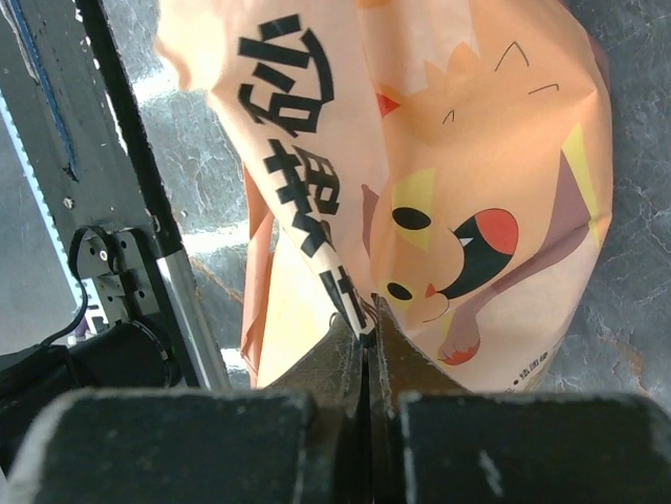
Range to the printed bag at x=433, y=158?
The printed bag at x=433, y=158 appears at a camera distance of 0.138 metres.
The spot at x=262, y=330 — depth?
Looking through the camera, the spot at x=262, y=330 is about 0.184 metres away.
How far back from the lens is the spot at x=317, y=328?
The range from the camera to the spot at x=317, y=328 is 0.161 metres.
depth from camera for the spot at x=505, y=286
The depth of the spot at x=505, y=286 is 0.147 metres.
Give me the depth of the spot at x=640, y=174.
The spot at x=640, y=174 lies at roughly 0.187 metres from the camera.
